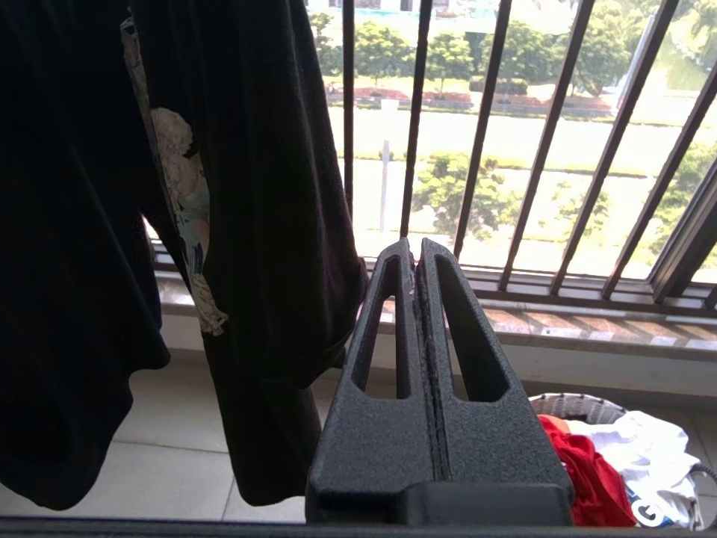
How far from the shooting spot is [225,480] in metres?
1.226

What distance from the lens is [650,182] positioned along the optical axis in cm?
102.0

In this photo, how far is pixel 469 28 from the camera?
872mm

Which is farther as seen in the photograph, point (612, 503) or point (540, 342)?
point (540, 342)

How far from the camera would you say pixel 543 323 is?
121.5 centimetres

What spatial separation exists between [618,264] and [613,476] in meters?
0.528

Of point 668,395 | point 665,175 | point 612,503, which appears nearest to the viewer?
point 612,503

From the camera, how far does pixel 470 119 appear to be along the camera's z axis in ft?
3.219

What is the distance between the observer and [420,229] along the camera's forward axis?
1178mm

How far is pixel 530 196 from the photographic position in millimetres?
1060

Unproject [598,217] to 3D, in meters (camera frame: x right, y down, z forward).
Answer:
(0.548, -0.116, 1.089)

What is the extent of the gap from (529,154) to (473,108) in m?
0.162

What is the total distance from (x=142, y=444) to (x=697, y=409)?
155.2 cm

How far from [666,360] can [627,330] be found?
0.132 metres

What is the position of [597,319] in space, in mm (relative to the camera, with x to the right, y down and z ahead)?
(618, 131, 1227)

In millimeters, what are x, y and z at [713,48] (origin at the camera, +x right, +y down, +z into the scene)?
(628, -390, 837)

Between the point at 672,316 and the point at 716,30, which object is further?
the point at 672,316

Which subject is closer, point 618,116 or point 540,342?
point 618,116

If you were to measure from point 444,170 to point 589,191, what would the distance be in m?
0.315

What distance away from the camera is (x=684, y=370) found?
122.9 centimetres

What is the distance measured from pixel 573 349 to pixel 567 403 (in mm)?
252

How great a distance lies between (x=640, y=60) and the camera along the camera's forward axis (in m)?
0.857

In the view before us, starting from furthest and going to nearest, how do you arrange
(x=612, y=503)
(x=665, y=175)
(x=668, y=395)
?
(x=668, y=395)
(x=665, y=175)
(x=612, y=503)
